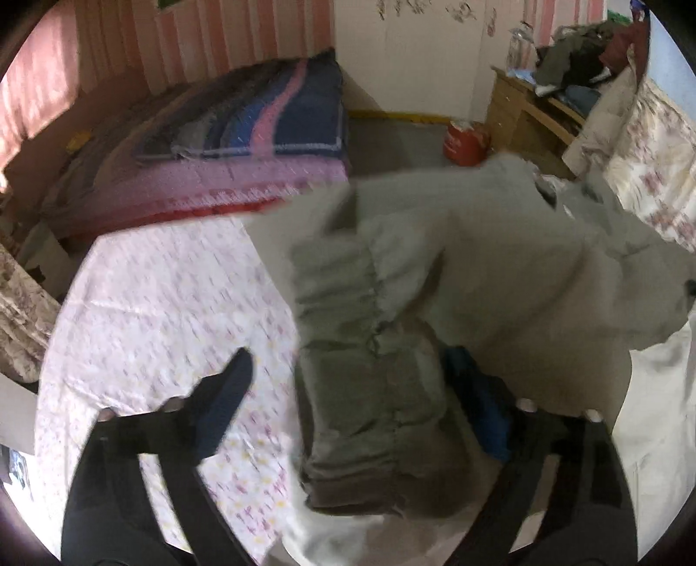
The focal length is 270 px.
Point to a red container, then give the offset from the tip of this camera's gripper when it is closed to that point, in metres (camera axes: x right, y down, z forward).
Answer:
[466, 139], offset (0.768, -0.936, 1.326)

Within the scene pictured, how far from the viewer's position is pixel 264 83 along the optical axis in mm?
1241

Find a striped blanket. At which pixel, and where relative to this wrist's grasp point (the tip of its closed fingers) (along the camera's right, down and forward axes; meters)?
[261,113], offset (-0.340, -0.685, 0.746)

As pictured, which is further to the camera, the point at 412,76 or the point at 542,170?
the point at 412,76

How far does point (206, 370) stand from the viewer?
148 millimetres

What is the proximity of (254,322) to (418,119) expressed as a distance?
2.425 metres

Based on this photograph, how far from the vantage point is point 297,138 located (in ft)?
2.706

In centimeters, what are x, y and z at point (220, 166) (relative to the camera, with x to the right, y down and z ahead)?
(-48.5, -42.9, 87.6)

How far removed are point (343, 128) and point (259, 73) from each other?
133.2cm

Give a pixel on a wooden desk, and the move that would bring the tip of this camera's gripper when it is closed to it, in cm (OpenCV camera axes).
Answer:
(535, 109), offset (99.2, -92.8, 80.8)

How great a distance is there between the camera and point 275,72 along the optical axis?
144.4 centimetres

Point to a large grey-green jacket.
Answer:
(500, 270)

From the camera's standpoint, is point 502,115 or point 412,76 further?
point 412,76

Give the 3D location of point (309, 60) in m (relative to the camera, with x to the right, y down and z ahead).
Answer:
(-0.325, -1.869, 1.725)

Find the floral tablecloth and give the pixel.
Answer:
(152, 305)

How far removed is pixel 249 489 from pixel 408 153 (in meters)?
1.914

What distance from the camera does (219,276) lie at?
0.190 meters

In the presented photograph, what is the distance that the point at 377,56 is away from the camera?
156.3 cm

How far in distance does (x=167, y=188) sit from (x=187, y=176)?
14.0 cm

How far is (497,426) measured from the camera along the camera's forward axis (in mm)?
64

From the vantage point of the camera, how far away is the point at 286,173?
0.924 metres

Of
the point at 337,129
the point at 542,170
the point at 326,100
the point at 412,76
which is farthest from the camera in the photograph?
the point at 412,76
